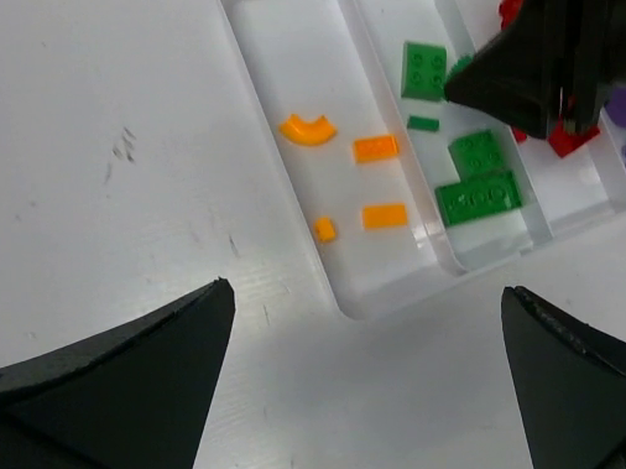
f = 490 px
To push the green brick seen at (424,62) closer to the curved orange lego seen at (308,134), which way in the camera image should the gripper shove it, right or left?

Left.

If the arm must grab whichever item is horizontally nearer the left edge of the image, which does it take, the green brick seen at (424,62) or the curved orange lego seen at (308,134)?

The curved orange lego.

